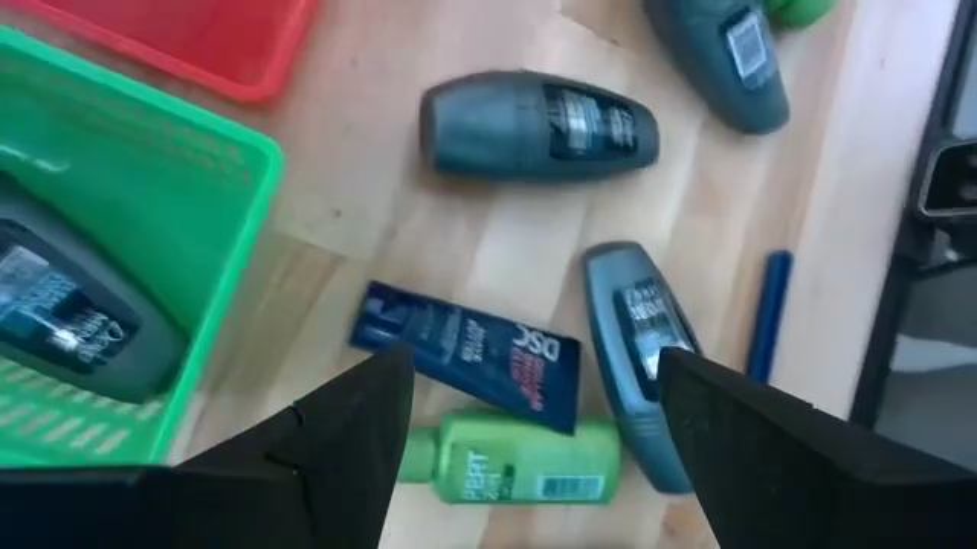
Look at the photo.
Q: Ranked by vertical place in the image, with rank 1 nearest the top edge, which of the grey roll-on bottle at pixel [516, 124] or the dark-blue shave-butter tube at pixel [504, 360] has the lower-numbered rank?
A: The grey roll-on bottle.
Q: Pulling the green basket at pixel [157, 176] toward the side edge of the photo it's closest to: left or right?
A: Left.
